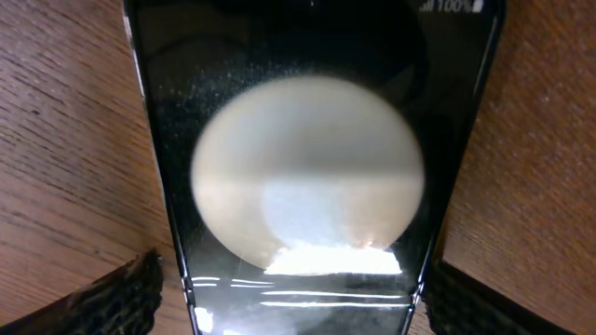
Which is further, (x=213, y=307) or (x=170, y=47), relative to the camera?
(x=213, y=307)

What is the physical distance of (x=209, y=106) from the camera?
72mm

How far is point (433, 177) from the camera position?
80 mm

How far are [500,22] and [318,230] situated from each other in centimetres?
6.6

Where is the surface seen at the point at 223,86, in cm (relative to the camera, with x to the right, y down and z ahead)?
(-1.7, -1.9, 6.9)

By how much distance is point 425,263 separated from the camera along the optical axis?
9.3 centimetres

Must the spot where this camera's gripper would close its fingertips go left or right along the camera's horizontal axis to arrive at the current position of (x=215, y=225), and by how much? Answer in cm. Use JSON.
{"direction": "left", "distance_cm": 2.3}

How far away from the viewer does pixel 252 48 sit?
6.6 centimetres

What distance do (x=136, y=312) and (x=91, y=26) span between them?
75 mm

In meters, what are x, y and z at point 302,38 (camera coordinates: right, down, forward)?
(0.001, -0.028, 0.065)

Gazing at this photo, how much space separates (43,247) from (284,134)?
3.49 inches

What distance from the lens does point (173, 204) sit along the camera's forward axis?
84mm

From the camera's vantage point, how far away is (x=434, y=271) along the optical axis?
0.309ft

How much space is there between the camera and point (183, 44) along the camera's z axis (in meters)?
0.066

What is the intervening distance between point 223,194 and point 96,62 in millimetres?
44

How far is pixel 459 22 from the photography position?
64 mm

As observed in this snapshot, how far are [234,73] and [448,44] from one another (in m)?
0.048

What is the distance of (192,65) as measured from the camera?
0.068 meters

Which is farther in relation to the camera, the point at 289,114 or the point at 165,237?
the point at 165,237

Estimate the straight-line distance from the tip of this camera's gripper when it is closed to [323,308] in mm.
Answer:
17

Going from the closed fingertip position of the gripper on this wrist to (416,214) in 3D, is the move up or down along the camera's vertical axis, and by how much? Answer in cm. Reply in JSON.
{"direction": "up", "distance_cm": 2.1}

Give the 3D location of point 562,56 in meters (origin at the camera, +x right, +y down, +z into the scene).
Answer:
(0.063, -0.027, 0.072)

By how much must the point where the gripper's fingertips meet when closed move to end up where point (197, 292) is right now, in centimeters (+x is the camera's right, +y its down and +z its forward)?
(-3.2, 0.7, 0.3)
